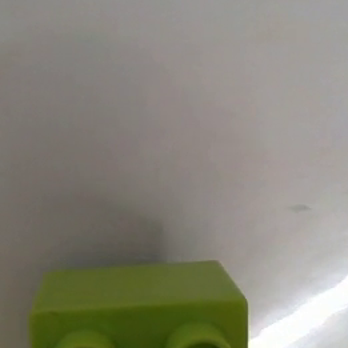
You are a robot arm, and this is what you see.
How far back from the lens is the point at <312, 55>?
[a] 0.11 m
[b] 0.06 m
a
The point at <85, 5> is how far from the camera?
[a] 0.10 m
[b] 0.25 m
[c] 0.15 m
a
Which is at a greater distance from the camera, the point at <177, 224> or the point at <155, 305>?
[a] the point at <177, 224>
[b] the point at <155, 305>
a
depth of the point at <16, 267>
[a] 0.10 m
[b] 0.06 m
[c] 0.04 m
a
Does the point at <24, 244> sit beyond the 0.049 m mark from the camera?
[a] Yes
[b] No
a
